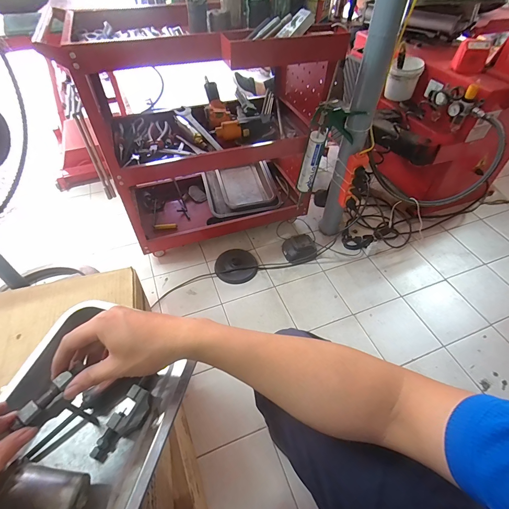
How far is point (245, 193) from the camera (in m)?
1.234
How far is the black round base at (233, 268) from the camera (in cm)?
113.0
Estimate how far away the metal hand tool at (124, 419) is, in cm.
37.4
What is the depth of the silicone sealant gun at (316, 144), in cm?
102.7
